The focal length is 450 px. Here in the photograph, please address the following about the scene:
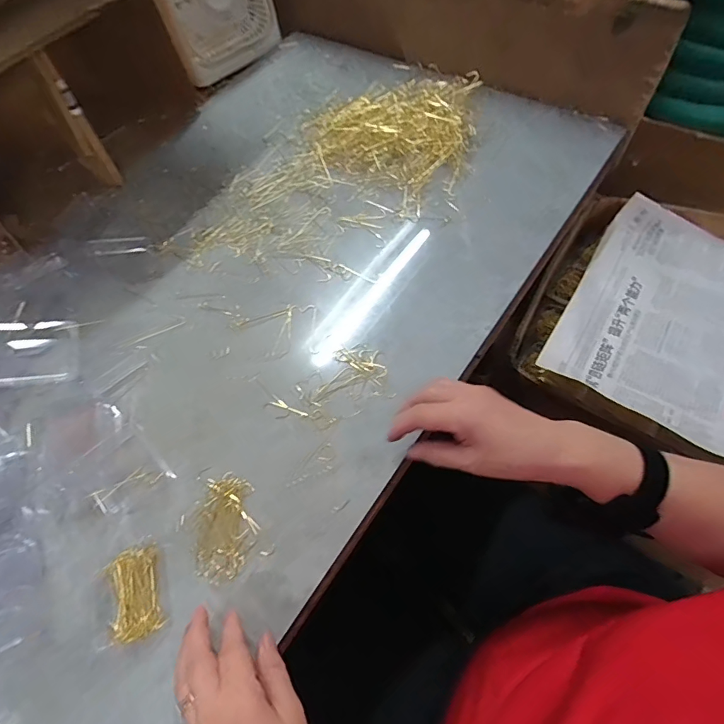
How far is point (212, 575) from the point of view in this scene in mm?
395

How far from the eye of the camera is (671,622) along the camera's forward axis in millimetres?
271

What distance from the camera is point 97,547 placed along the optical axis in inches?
16.46

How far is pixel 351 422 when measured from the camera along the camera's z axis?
1.478 feet

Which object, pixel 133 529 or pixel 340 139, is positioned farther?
pixel 340 139

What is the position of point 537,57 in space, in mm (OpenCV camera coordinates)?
(245, -425, 623)

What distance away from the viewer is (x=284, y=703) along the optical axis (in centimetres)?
30.8

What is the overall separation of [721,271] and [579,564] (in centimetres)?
43.8

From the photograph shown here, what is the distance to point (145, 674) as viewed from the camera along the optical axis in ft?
1.204

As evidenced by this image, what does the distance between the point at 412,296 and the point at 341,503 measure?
0.246 metres

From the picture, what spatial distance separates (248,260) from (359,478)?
31.6cm

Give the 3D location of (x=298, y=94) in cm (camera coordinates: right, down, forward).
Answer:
(-10.5, -44.2, 73.5)

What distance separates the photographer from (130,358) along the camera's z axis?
1.681 ft

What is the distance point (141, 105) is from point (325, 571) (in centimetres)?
77.5

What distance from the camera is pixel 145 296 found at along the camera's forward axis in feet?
1.824

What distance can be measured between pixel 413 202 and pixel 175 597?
51.6 cm

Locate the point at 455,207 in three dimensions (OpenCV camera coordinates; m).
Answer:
(0.121, -0.200, 0.575)

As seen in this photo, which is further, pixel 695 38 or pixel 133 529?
pixel 695 38

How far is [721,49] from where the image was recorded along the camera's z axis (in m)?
1.274

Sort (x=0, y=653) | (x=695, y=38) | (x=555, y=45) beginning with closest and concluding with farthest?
(x=0, y=653), (x=555, y=45), (x=695, y=38)

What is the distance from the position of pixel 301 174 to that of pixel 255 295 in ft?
0.693

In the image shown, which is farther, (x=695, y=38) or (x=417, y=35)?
(x=695, y=38)

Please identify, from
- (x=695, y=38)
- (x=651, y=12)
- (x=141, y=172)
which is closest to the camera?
(x=651, y=12)
